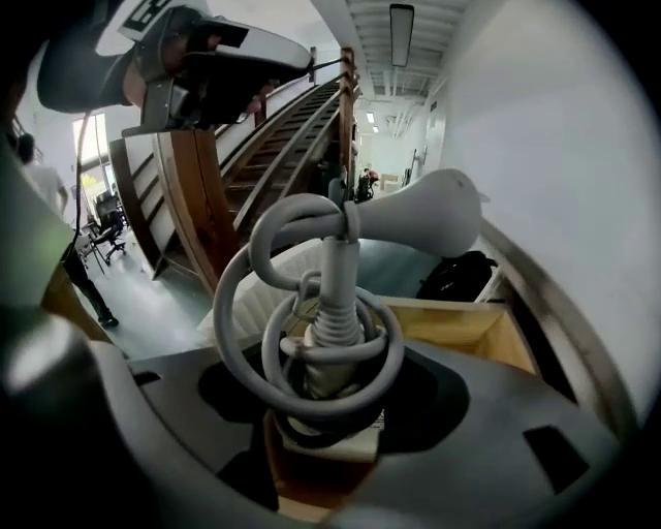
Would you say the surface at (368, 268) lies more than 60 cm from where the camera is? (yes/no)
yes
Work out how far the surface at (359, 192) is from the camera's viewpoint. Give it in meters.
3.002 m
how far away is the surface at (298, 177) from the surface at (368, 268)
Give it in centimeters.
94.7 cm
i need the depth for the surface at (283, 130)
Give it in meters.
1.477 m
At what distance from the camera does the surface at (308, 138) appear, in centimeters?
127.5 cm
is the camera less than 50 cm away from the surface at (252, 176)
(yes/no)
no
